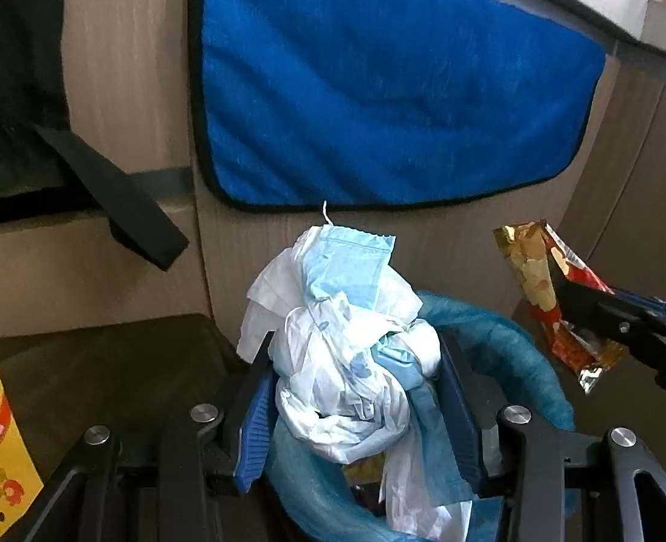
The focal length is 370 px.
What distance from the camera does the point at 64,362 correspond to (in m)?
0.236

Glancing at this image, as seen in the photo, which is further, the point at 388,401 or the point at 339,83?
the point at 339,83

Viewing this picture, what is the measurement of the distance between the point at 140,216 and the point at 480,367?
290 mm

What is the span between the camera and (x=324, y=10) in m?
0.168

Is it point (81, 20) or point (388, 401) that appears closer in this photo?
point (388, 401)

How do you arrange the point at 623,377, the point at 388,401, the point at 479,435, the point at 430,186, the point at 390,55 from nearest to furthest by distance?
the point at 479,435 < the point at 388,401 < the point at 390,55 < the point at 430,186 < the point at 623,377

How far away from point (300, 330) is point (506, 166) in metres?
0.273

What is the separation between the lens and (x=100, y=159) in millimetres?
169

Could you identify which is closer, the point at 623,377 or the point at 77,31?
the point at 77,31

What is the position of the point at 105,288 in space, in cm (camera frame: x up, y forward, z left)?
(-1.6, 25.2, 17.7)

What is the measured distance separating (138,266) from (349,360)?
21.8 centimetres

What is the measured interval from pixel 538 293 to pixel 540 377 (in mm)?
158

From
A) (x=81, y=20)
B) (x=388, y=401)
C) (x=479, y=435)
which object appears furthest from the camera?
(x=81, y=20)

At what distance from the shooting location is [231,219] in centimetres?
25.2

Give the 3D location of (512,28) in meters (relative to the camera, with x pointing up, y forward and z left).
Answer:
(0.172, 0.204, -0.127)

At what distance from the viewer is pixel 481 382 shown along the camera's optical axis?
0.088 m

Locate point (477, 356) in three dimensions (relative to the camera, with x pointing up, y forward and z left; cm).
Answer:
(-7.8, 30.9, -12.7)

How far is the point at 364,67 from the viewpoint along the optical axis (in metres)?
0.198

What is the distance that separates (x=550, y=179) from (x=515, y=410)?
13.41 inches

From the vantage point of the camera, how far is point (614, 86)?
283mm

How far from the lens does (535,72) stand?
0.234 m

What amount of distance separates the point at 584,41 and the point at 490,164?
15.6cm

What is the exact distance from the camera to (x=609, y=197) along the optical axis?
329 mm
